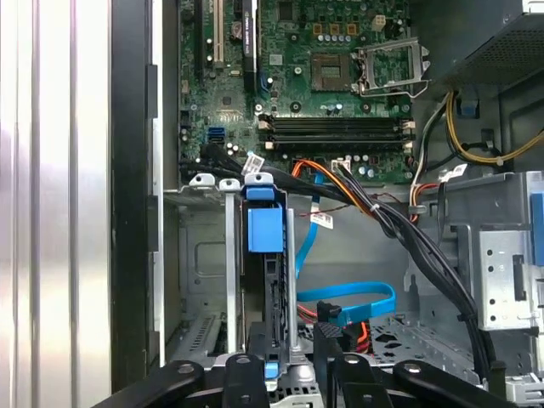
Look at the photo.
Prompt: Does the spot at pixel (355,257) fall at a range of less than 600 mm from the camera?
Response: Yes

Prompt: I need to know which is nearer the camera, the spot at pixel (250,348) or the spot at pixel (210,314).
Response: The spot at pixel (250,348)

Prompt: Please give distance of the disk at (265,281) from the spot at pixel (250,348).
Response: Roughly 39 mm

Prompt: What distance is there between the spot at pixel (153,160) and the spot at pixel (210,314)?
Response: Roughly 201 mm

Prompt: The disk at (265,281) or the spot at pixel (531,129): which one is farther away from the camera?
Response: The spot at pixel (531,129)

